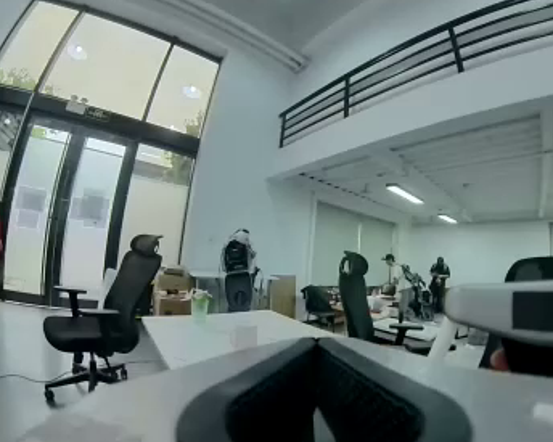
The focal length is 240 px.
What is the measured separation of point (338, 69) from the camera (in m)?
3.27

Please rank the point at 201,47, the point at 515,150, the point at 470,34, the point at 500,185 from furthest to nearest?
the point at 201,47 → the point at 500,185 → the point at 515,150 → the point at 470,34

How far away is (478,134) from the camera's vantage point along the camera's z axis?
202.1 cm

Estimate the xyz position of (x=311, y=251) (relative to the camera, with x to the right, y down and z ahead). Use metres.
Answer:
(0.644, 0.580, 4.502)

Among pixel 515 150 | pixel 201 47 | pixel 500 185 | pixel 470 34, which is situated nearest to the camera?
pixel 470 34

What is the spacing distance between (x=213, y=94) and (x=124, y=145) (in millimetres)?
1632

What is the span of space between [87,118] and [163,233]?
1.97m

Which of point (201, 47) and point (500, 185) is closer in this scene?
point (500, 185)

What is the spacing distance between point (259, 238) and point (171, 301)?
1.76 m

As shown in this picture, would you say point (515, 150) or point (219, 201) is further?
point (219, 201)

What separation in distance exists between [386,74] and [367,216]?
3.53m

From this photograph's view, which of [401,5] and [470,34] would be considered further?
[401,5]

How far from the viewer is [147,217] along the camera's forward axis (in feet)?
11.02

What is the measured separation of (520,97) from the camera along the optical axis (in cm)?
120.6

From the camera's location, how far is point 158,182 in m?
3.46

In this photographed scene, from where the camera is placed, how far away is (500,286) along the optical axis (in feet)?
0.30

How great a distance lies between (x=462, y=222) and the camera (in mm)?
4667

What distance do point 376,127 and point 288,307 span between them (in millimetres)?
3174

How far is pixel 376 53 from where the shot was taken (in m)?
2.66

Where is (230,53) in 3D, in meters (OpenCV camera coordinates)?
(-0.881, -2.964, 3.812)

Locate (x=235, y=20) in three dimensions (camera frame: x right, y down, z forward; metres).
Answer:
(-0.766, -3.314, 3.334)

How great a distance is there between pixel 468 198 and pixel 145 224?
571.8 centimetres

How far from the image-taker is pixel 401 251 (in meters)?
5.57
